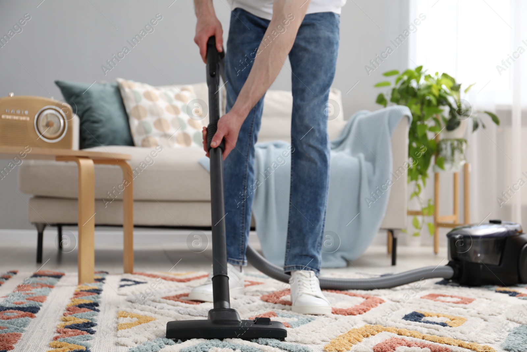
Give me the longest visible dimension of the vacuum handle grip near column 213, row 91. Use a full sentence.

The estimate for the length of the vacuum handle grip near column 213, row 91 is 0.33 meters.

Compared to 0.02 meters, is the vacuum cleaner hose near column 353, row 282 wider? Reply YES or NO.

YES

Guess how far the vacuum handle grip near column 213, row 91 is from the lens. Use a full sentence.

From where the picture was taken, the vacuum handle grip near column 213, row 91 is about 1.87 meters away.

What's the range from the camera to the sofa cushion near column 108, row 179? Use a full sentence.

The sofa cushion near column 108, row 179 sits 2.81 meters from the camera.

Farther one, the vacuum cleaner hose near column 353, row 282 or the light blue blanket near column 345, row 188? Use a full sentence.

Of the vacuum cleaner hose near column 353, row 282 and the light blue blanket near column 345, row 188, the one sitting further away is the light blue blanket.

